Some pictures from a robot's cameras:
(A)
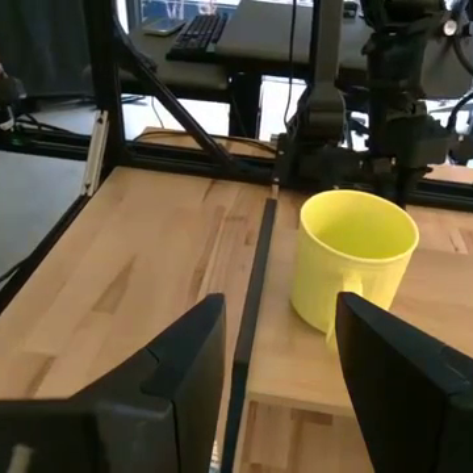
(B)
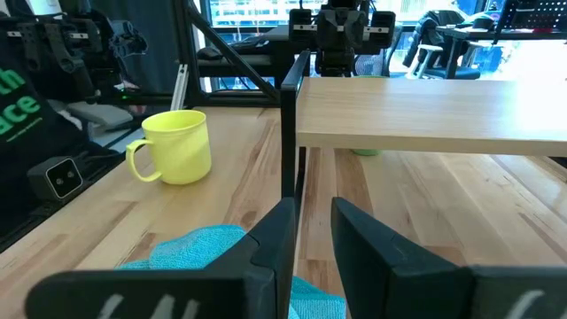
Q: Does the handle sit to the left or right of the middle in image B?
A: left
